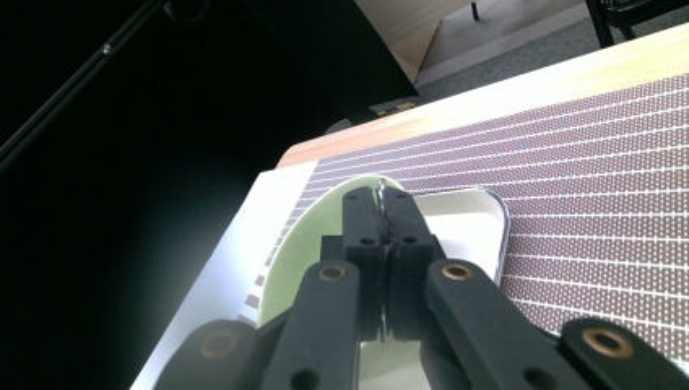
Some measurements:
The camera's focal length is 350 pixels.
> Say whether the surface at [450, 186] is located less than 10 cm from the camera that shot this. Reply YES or NO.
NO
> Say whether the surface at [478, 364] is located less than 9 cm from the camera that shot this. Reply YES or NO.
YES
> Say whether the surface at [436, 145] is located less than 60 cm from the camera that shot this. Reply YES or NO.
YES
> Say whether the surface at [556, 104] is located less than 10 cm from the camera that shot this. Reply YES or NO.
NO
> Say whether the surface at [603, 168] is located less than 36 cm from the camera that shot this. Reply YES or NO.
YES
